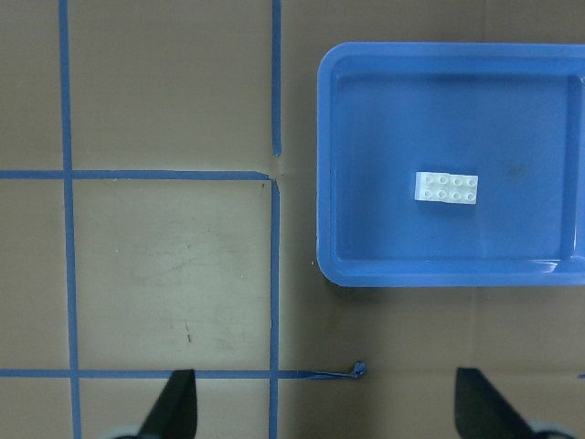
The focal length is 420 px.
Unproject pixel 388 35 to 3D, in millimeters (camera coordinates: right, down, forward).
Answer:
(106, -212, 483)

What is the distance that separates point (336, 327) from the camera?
512 mm

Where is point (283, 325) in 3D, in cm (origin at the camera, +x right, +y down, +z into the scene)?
(-1.3, 12.5, 51.1)

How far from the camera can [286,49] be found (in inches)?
19.00

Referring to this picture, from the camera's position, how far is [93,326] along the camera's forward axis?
508mm

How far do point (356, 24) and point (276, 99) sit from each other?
0.124 meters

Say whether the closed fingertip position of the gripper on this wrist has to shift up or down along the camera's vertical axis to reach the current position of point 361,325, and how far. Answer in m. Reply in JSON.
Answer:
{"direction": "down", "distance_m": 0.068}

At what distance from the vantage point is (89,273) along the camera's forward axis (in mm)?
502

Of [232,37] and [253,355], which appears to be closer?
[232,37]

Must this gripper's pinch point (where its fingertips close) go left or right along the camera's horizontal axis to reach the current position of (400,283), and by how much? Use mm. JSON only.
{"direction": "right", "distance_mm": 107}

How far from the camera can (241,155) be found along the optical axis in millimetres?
493

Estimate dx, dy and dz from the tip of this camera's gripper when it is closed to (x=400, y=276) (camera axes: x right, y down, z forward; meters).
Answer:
(0.107, 0.005, 0.316)

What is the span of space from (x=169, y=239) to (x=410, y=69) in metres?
0.340

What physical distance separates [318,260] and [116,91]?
0.983 ft

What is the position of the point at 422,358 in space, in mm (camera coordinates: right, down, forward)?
(156, 167, 516)

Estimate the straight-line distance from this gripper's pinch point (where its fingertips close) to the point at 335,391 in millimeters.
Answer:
391

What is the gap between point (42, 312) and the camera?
506 millimetres

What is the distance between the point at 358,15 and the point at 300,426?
493 mm

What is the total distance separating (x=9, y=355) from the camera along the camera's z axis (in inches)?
20.06

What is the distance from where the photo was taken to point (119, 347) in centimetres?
51.1

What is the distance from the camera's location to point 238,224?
1.638ft

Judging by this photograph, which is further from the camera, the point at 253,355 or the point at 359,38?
the point at 253,355

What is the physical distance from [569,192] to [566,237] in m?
0.053

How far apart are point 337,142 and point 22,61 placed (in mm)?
371
